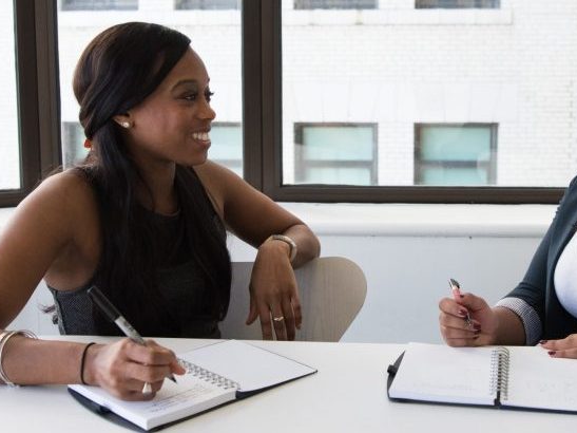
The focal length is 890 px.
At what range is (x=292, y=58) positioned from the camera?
11.1 ft

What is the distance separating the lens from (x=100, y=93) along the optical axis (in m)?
1.85

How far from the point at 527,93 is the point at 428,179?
50 centimetres

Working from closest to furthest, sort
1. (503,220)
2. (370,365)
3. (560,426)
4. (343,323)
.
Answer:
(560,426), (370,365), (343,323), (503,220)

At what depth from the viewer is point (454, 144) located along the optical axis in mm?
3386

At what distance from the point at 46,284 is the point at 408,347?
757 millimetres

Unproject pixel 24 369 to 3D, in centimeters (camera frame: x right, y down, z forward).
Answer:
(-39, 23, 139)

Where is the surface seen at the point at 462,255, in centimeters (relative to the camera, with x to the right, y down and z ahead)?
(58, 13, 291)

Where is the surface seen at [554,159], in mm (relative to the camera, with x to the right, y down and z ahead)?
(1015, -216, 3331)

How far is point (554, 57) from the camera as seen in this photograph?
10.8ft

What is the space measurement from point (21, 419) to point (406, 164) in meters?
2.34

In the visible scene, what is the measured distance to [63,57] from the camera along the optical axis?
133 inches

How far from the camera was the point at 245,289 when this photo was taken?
6.66ft

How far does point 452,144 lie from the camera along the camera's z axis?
3386 mm

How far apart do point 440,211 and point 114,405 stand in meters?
2.08

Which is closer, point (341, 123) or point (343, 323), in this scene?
point (343, 323)

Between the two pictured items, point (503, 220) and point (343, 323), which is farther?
point (503, 220)

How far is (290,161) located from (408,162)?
455 mm

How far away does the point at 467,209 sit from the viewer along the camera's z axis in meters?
3.24

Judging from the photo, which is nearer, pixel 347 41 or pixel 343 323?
pixel 343 323

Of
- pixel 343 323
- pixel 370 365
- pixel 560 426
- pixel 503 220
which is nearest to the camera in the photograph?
pixel 560 426

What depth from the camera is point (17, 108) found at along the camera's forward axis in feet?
10.9

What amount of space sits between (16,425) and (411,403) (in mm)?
552
